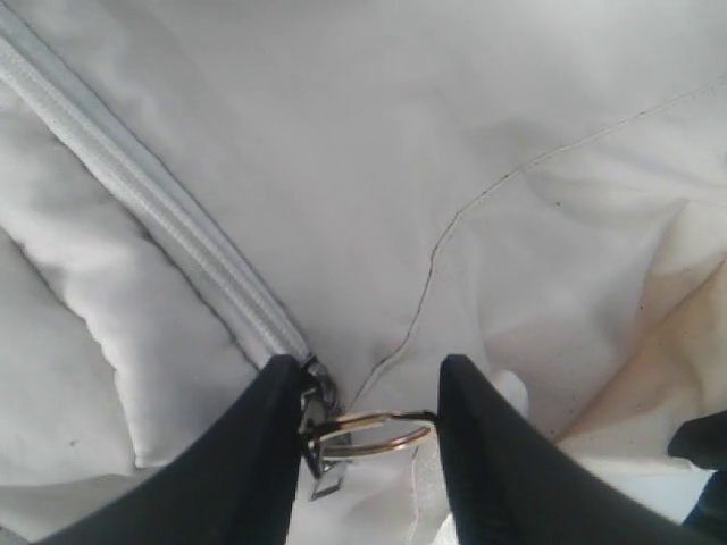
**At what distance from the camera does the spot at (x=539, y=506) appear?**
0.065 meters

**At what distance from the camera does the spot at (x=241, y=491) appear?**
0.068 meters

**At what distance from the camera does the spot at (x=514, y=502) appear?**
0.067 meters

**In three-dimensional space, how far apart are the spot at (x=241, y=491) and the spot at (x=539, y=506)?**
0.035 meters

